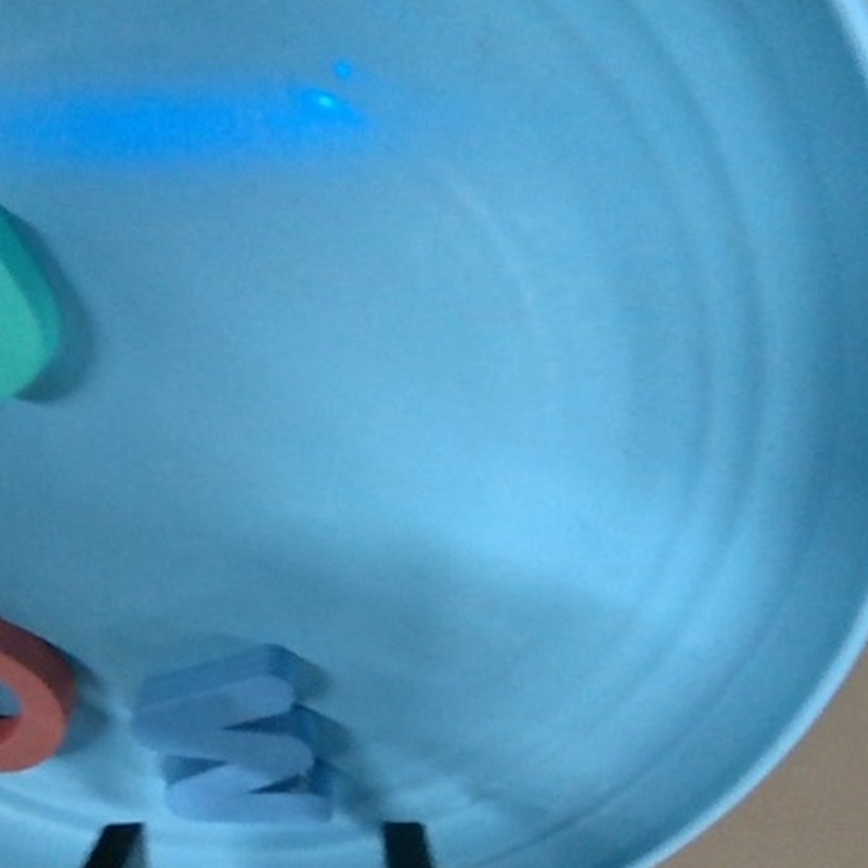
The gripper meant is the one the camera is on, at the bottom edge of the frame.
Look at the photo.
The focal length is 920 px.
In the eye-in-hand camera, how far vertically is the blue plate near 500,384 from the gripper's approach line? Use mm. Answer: 84 mm up
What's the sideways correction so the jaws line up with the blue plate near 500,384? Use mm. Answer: 35 mm to the right
